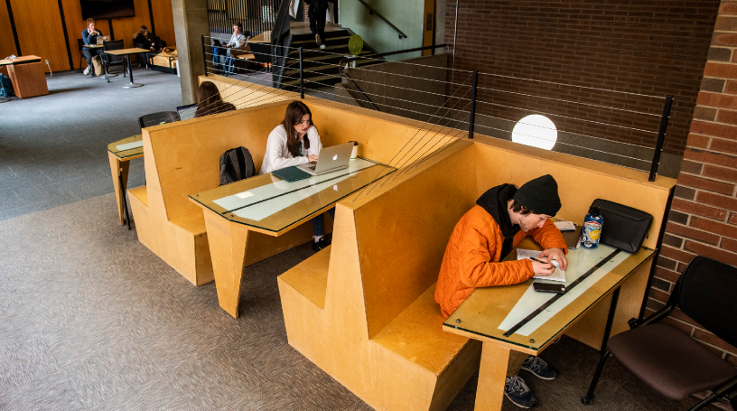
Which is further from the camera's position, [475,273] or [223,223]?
[223,223]

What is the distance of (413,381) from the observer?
7.64 ft

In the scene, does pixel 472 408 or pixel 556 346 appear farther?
pixel 556 346

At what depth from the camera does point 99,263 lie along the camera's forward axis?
393 centimetres

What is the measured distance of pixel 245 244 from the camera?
3.07m

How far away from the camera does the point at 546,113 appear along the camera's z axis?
7.00m

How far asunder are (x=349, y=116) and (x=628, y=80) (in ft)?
13.6

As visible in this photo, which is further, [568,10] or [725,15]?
[568,10]

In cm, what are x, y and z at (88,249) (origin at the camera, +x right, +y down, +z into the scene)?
(-237, 37, 411)

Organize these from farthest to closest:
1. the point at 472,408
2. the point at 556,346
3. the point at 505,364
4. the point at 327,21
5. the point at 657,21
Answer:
the point at 327,21
the point at 657,21
the point at 556,346
the point at 472,408
the point at 505,364

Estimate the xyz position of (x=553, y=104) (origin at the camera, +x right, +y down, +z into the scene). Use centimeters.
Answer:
(267, -146, 702)

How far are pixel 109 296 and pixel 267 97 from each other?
94.3 inches

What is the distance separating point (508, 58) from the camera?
23.8ft

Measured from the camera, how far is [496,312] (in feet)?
6.96

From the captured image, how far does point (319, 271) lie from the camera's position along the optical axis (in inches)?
117

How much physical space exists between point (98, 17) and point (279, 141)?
1140 cm

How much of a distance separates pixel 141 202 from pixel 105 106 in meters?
5.98

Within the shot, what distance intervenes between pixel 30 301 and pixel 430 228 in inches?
113

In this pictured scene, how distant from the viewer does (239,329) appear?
321 centimetres

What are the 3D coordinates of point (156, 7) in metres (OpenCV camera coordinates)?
(-5.91, -5.52, 13.56)

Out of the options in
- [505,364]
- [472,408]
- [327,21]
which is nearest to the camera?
[505,364]

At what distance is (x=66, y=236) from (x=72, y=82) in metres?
8.30

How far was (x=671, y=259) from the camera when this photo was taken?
8.75ft
